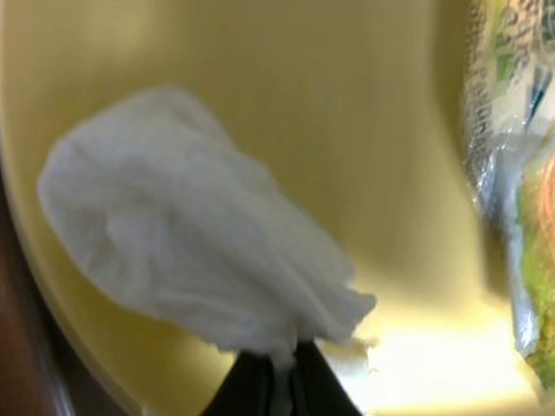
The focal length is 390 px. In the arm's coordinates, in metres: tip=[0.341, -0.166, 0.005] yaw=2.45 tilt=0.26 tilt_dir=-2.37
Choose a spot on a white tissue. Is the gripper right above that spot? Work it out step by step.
White tissue: pixel (182, 230)
Where the gripper would land: (270, 333)
Gap right in the picture ≈ -0.020 m
Gap up in the picture ≈ 0.030 m
Picture right, in the arm's axes = (cos(yaw), sin(yaw)) = (cos(2.45), sin(2.45)) = (-0.770, 0.638)
Picture up, in the arm's axes = (-sin(yaw), cos(yaw)) = (-0.638, -0.770)
Move = gap right × picture right + gap up × picture up = -0.020 × (-0.770, 0.638) + 0.030 × (-0.638, -0.770) = (-0.004, -0.036) m
Target = tip + move = (0.341, -0.166) + (-0.004, -0.036) = (0.337, -0.202) m
Length of the move = √((-0.004)² + (-0.036)²) = 0.036 m
Lined up (within 0.02 m)? 0.036 ≥ 0.02, so no
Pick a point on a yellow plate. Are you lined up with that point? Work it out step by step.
Yellow plate: pixel (326, 76)
Where the gripper would land: (270, 333)
Gap right in the picture ≈ 0.012 m
Gap up in the picture ≈ 0.065 m
Picture right, in the arm's axes = (cos(yaw), sin(yaw)) = (cos(2.45), sin(2.45)) = (-0.770, 0.638)
Picture up, in the arm's axes = (-sin(yaw), cos(yaw)) = (-0.638, -0.770)
Move = gap right × picture right + gap up × picture up = 0.012 × (-0.770, 0.638) + 0.065 × (-0.638, -0.770) = (-0.051, -0.042) m
Target = tip + move = (0.341, -0.166) + (-0.051, -0.042) = (0.290, -0.208) m
Length of the move = √((-0.051)² + (-0.042)²) = 0.066 m
Lined up (within 0.02 m)? 0.066 ≥ 0.02, so no
